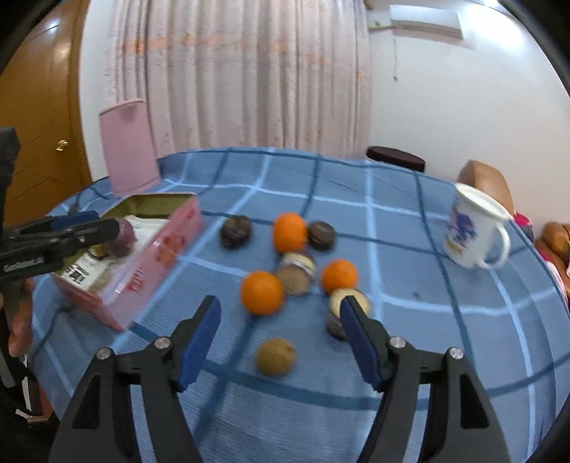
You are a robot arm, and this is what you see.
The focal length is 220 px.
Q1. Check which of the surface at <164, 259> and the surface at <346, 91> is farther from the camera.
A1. The surface at <346, 91>

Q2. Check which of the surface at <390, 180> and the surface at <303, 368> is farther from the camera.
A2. The surface at <390, 180>

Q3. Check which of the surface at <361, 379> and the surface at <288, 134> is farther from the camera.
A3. The surface at <288, 134>

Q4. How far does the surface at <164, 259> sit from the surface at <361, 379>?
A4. 8.7 in

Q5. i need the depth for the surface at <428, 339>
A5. 5.9 in

